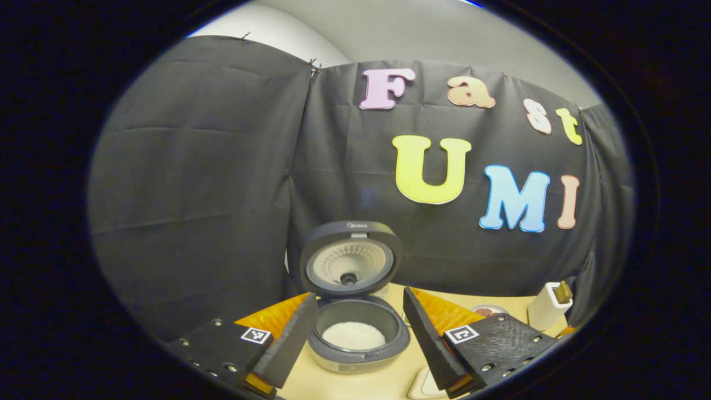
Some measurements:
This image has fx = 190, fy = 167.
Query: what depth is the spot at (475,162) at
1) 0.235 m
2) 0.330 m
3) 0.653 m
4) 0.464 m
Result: 3)
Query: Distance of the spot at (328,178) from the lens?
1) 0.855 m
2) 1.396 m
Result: 1)
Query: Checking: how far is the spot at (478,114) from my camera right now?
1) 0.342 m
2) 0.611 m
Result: 2)
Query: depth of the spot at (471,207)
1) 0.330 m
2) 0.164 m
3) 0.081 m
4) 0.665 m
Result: 4)
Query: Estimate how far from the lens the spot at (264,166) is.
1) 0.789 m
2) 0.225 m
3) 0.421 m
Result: 1)
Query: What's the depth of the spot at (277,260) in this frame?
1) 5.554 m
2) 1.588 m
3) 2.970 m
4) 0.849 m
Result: 4)
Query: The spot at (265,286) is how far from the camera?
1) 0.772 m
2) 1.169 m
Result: 1)
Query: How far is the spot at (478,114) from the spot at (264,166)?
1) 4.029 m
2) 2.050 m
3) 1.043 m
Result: 3)
